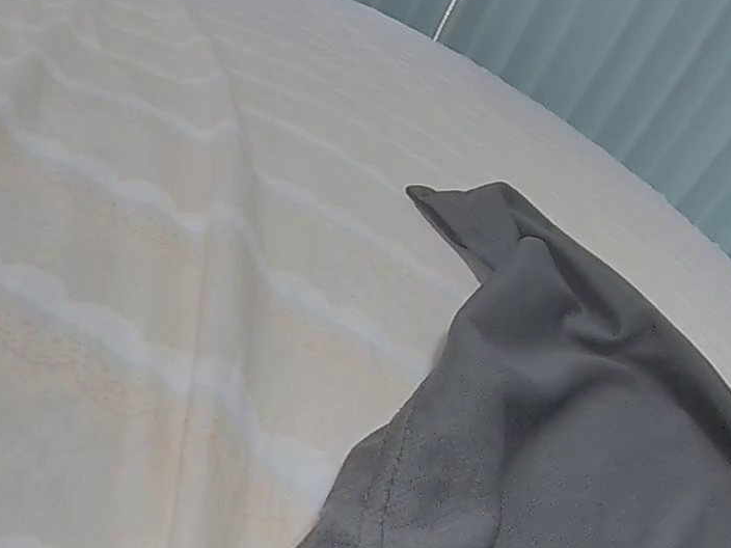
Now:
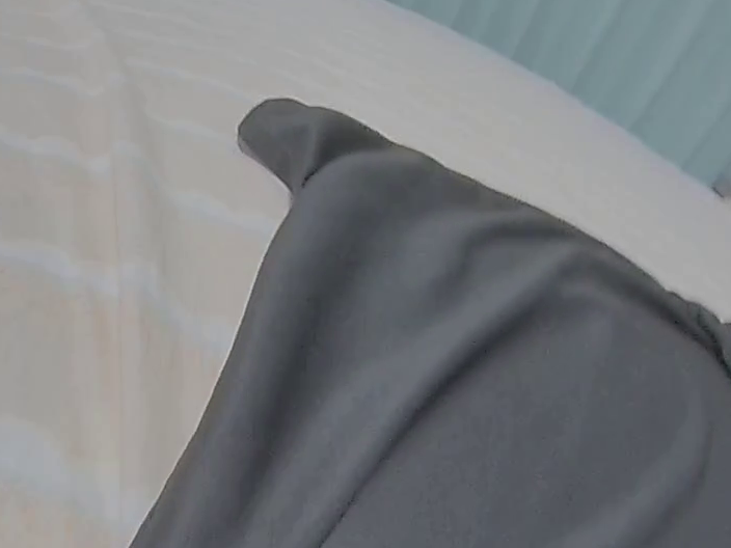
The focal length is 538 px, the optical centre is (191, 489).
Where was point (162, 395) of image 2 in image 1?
[217, 539]
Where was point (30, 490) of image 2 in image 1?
out of view
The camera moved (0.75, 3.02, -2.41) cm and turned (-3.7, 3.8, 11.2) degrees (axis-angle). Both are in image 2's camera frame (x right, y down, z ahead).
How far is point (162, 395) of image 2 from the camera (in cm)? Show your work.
Match in image 1: (217, 539)
Lens distortion: small
Without the rotation = (217, 539) rotated by (3.7, -3.8, -11.2) degrees = (187, 502)
Parallax in y = 502 − 395 = 107 px
Pixels from centre = 502 − 489 = 13 px
Depth = (focal length × move down − pixels from centre × move ahead) ÷ parallax = (538 × 3.02 − 13 × (-2.41)) ÷ 107 = (1624.76 − (-31.33)) ÷ 107 = 1656.09 ÷ 107 = 15.5 cm
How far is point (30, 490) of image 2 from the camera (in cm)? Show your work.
Match in image 1: out of view, so can't triangulate
Estimated depth ≈ 13.2 cm
